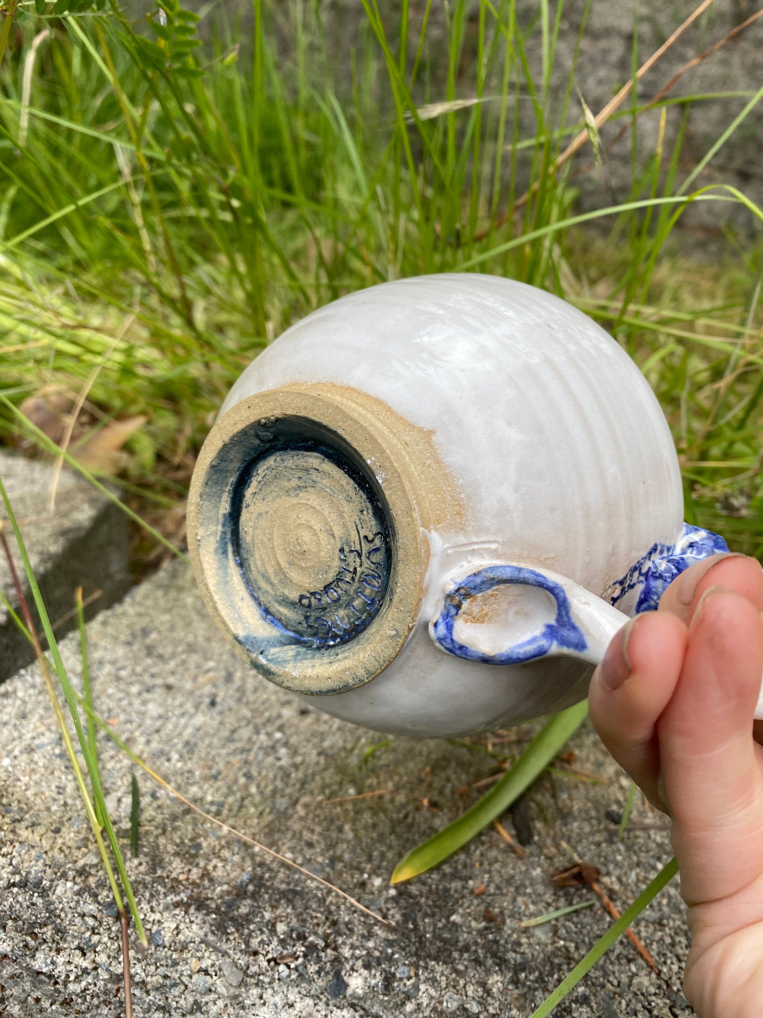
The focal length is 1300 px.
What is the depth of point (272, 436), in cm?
25.7
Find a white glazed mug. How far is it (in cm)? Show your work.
Position in the image: (436, 506)
Edge pixels: (192, 559), (672, 449)
Size in pixels = √((672 - 192)² + (559 - 449)²) = 492 px
Actual size ≈ 9.4 cm
Distance from the camera = focal length · actual size / size in pixels = 1300 · 9.4 / 492 = 24.8 cm
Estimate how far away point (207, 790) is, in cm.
30.8
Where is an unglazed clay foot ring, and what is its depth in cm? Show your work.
Position in the image: (310, 533)
Edge pixels: (289, 387), (329, 692)
Size in pixels = √((329 - 289)² + (692 - 387)²) = 308 px
Actual size ≈ 6.1 cm
Distance from the camera = focal length · actual size / size in pixels = 1300 · 6.1 / 308 = 25.7 cm
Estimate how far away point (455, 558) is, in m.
0.24
